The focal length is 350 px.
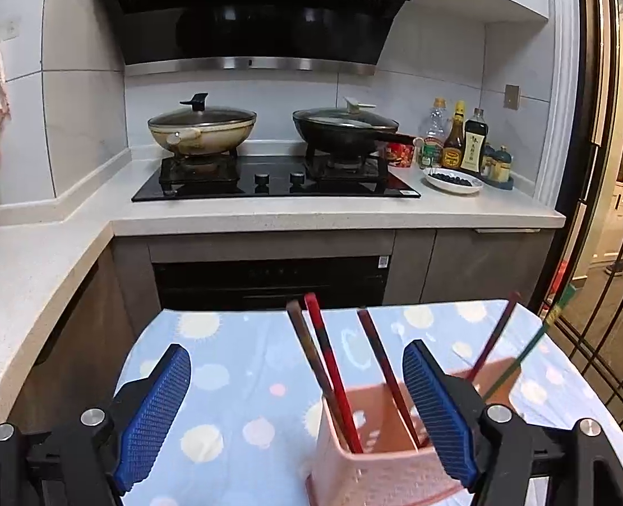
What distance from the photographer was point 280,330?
47.9cm

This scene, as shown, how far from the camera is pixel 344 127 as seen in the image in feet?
2.90

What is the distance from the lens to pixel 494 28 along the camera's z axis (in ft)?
3.50

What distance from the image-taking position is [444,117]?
120.5cm

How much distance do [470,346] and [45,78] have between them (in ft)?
3.18

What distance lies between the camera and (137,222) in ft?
2.25

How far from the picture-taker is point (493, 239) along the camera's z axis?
90.5cm

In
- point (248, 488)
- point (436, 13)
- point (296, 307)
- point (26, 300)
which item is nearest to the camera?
point (296, 307)

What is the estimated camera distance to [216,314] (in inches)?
19.30

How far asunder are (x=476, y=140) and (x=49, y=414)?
1351 mm

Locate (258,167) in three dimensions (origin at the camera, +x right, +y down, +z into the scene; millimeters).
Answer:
(-164, -267, 1051)

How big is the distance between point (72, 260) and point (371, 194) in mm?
710

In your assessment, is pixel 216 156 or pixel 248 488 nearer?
pixel 248 488

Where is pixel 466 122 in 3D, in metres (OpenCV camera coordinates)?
(0.551, -0.457, 1.067)

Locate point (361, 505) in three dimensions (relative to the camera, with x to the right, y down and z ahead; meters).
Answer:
(0.045, 0.214, 0.233)

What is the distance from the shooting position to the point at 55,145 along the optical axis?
1.975ft

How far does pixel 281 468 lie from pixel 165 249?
579 mm

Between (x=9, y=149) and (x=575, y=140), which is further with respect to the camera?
(x=575, y=140)

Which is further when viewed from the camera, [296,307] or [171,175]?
[171,175]

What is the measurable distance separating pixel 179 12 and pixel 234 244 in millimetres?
768

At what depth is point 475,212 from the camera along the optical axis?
0.85 m

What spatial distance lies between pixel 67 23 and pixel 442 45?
51.83 inches

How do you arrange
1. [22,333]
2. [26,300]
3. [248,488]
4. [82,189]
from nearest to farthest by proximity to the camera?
[248,488] → [22,333] → [26,300] → [82,189]
